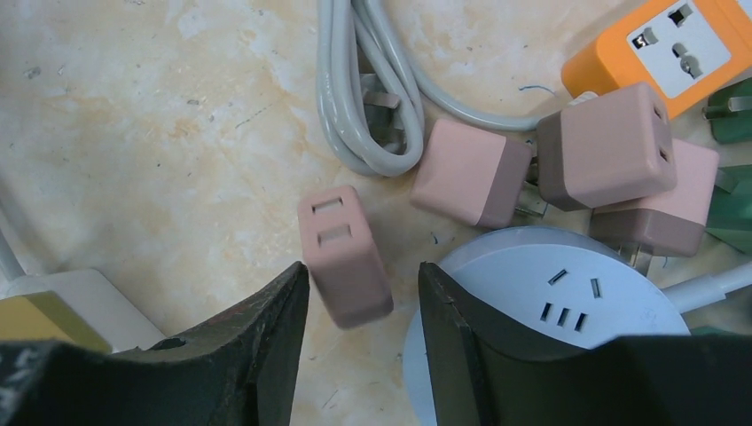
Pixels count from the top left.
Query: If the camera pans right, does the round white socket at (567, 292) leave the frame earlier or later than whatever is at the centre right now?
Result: later
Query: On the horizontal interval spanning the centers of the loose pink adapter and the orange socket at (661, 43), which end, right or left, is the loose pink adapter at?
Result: left
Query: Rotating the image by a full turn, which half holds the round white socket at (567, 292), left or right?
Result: right
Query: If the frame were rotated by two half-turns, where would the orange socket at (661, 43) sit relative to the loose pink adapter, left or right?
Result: right
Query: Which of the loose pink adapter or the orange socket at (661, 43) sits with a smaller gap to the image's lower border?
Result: the loose pink adapter
